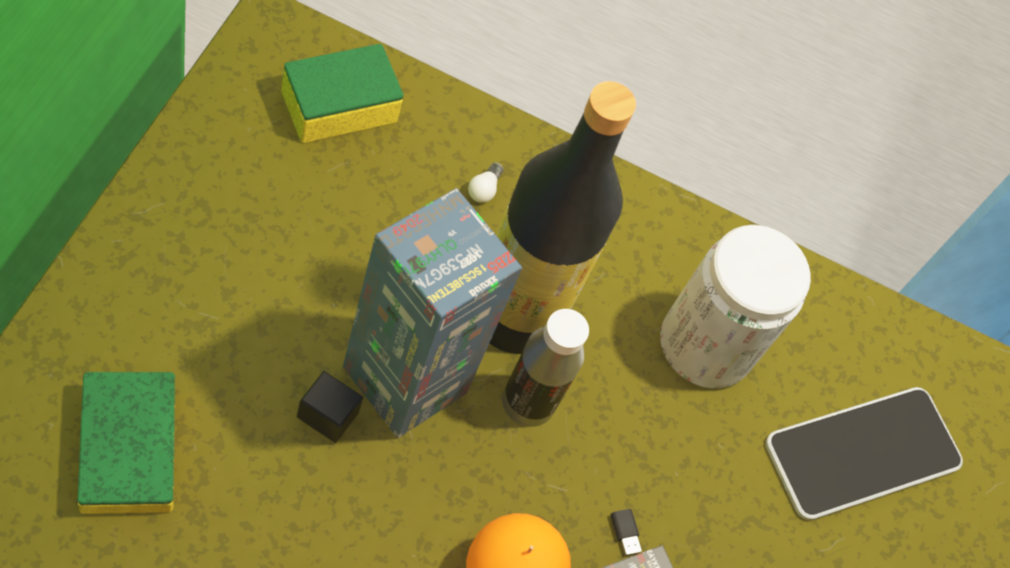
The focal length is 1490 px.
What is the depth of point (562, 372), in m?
1.076
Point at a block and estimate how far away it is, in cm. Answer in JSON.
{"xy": [329, 406], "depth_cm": 109.6}
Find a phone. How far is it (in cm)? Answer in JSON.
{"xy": [862, 453], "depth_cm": 119.7}
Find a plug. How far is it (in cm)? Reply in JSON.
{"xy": [626, 531], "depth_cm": 112.5}
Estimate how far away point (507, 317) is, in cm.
113.9
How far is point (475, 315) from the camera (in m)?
0.999
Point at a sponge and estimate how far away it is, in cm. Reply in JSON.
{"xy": [342, 92], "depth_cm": 122.0}
